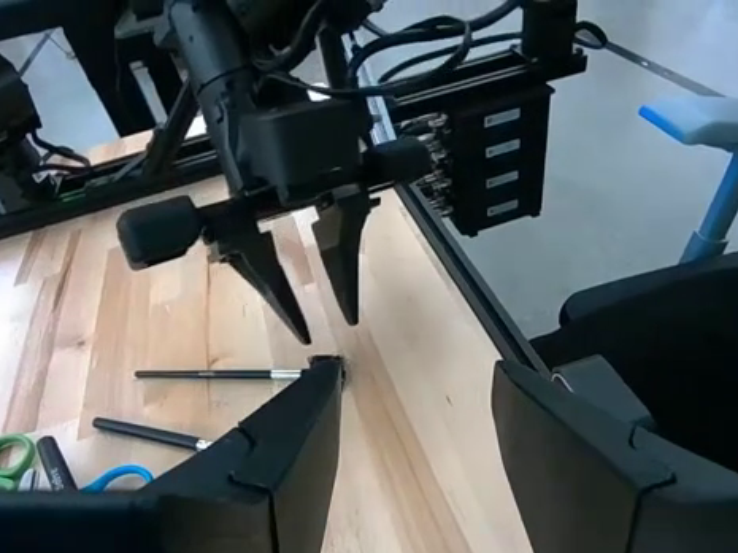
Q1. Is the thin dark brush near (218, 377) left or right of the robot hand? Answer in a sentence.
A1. To bring the tool in line with the thin dark brush near (218, 377), nudge it left.

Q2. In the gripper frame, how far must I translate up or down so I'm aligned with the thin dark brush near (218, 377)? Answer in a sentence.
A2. The TCP, moving up or down in the end effector's frame to center on the thin dark brush near (218, 377), needs to go 0.118 meters down.

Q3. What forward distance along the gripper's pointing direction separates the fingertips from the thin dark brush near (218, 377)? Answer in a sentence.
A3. The fingertips would come level with the thin dark brush near (218, 377) after a forward move of 0.210 meters.

